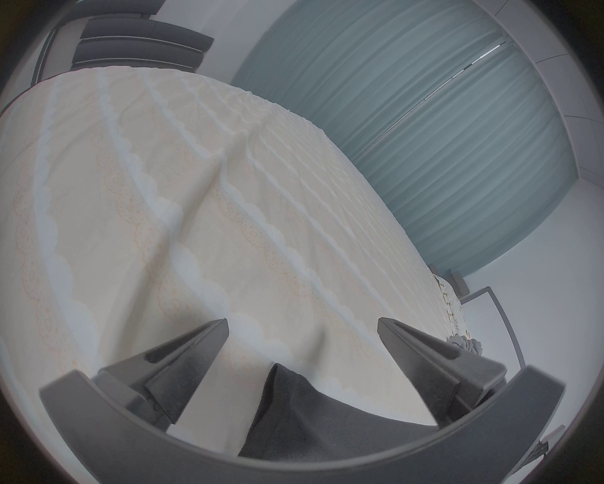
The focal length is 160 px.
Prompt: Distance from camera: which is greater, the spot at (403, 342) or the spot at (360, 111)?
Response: spot at (360, 111)

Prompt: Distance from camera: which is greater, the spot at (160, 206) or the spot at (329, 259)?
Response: spot at (329, 259)

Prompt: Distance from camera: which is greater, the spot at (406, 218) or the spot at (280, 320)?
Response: spot at (406, 218)

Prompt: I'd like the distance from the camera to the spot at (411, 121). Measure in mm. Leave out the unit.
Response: 982

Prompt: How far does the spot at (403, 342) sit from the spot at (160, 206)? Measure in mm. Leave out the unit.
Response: 166

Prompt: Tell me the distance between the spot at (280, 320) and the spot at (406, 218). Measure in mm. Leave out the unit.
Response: 1616

